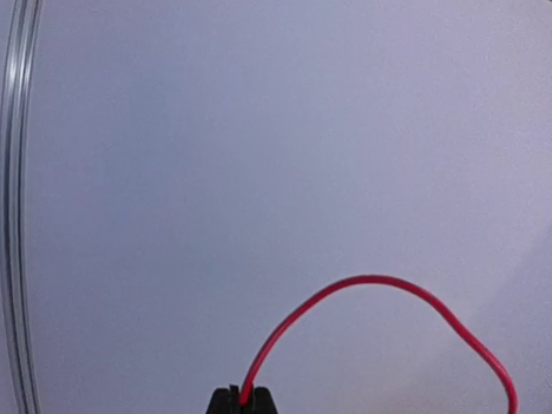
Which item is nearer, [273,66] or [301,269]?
[273,66]

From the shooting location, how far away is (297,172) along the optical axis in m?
0.566

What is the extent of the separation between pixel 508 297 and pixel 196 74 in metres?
0.666

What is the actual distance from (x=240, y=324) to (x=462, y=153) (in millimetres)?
441

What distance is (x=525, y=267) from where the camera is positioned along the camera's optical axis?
2.151 ft

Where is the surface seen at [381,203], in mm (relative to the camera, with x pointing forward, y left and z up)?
(591, -159, 5)

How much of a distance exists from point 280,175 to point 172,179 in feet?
0.493

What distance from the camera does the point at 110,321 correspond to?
0.572 m

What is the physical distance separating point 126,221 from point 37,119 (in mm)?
202

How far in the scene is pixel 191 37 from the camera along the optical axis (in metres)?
0.508

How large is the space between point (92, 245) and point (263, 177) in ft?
0.888

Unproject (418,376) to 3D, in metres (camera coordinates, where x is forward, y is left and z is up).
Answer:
(0.665, -0.265, -0.309)

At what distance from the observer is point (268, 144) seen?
55.2 centimetres

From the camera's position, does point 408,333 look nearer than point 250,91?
No

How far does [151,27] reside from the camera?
498 millimetres

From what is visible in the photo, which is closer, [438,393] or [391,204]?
[391,204]

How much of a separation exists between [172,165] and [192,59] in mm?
150

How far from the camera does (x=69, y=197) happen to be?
1.733 ft

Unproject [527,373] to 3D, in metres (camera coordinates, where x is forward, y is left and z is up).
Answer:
(0.715, -0.556, -0.360)

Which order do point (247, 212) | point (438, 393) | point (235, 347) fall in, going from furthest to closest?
point (438, 393), point (235, 347), point (247, 212)

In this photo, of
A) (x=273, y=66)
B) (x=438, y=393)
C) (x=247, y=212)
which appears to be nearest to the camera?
(x=273, y=66)

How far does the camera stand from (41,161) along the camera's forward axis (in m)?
0.512

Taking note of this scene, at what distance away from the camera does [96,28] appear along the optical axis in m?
0.486
